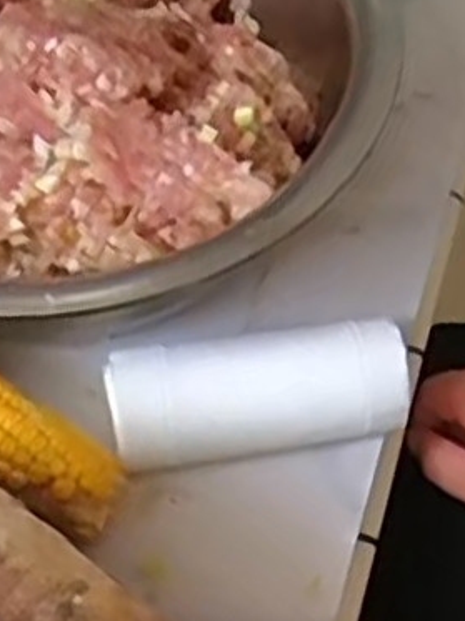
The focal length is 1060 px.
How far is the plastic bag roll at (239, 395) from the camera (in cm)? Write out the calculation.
Endpoints: (111, 414), (408, 376)
Real span ~ 12.9 cm
Apparent span = sqrt((408 - 111)**2 + (414 - 376)**2) = 299 px
Depth = focal length * real span / apparent span = 1060 * 12.9 / 299 = 45.7 cm
